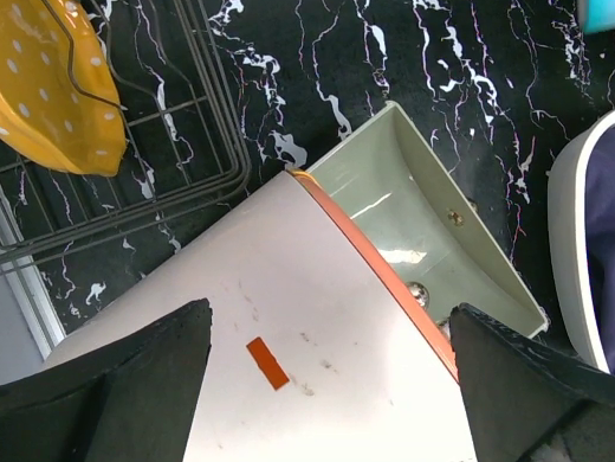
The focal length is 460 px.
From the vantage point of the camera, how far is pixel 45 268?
40.1cm

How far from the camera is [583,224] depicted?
1.198 feet

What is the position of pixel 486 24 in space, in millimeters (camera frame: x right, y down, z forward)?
(168, -193, 428)

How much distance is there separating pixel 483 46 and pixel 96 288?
413 millimetres

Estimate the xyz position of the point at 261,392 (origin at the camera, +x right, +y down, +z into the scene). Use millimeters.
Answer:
(-18, 64, 180)

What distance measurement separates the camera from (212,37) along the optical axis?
40.3cm

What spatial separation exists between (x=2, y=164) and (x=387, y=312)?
36.2 centimetres

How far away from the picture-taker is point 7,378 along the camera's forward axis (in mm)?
395

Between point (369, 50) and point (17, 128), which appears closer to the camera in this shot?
point (17, 128)

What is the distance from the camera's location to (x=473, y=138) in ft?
1.427

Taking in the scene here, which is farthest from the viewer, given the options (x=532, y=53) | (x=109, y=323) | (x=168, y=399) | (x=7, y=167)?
(x=532, y=53)

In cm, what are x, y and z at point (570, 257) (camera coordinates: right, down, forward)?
(22.8, 2.3, 38.4)

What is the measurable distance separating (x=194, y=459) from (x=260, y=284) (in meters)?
0.073

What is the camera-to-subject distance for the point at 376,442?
0.175 m

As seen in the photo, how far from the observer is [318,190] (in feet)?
0.707

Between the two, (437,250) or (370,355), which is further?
(437,250)

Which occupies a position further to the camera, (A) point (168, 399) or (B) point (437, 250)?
(B) point (437, 250)

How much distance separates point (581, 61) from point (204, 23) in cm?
35.7

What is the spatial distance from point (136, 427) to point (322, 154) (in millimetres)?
347

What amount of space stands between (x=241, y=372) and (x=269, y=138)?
26.9 centimetres

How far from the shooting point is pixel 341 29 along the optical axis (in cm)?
41.5

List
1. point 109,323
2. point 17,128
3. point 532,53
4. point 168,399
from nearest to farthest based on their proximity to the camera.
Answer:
point 168,399
point 109,323
point 17,128
point 532,53

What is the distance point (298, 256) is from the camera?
0.637 ft
